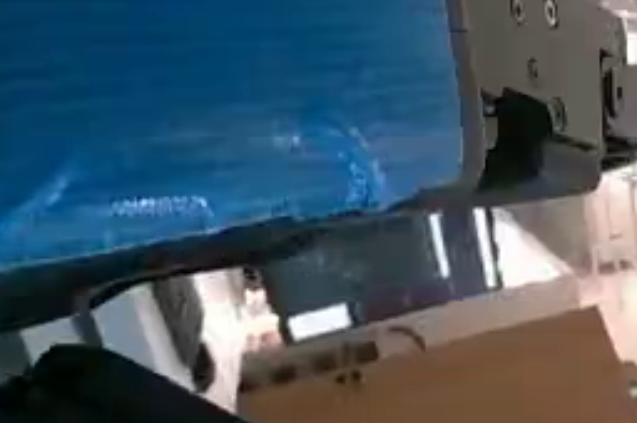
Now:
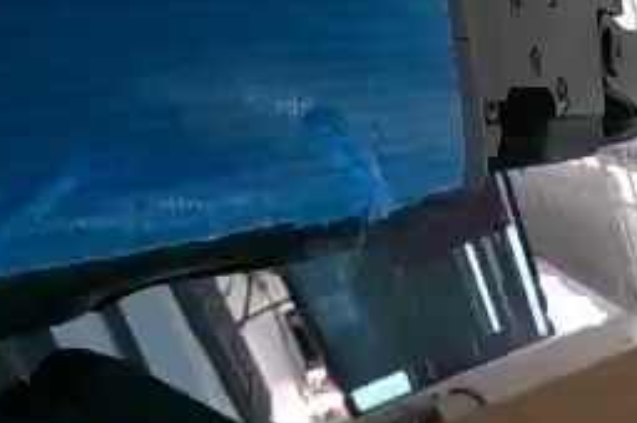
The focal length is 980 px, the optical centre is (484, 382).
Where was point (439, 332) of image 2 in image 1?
[385, 270]
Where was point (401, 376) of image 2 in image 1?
[342, 309]
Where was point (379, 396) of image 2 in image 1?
[317, 327]
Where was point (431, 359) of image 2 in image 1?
[374, 296]
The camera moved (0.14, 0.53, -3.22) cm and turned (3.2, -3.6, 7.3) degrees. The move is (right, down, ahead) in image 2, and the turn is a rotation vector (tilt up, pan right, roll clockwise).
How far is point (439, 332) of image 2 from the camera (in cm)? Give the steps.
In image 1: (385, 270)
Lens distortion: small
With the camera's turn undone = (385, 270) rotated by (-3.2, 3.6, -7.3) degrees = (437, 335)
Parallax in y = 335 - 332 = 3 px, too small to triangulate
Depth: about 141.5 cm
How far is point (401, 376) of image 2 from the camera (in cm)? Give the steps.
In image 1: (342, 309)
Lens distortion: small
With the camera's turn undone = (342, 309) rotated by (-3.2, 3.6, -7.3) degrees = (400, 379)
Parallax in y = 379 - 376 = 3 px, too small to triangulate
Depth: about 145.2 cm
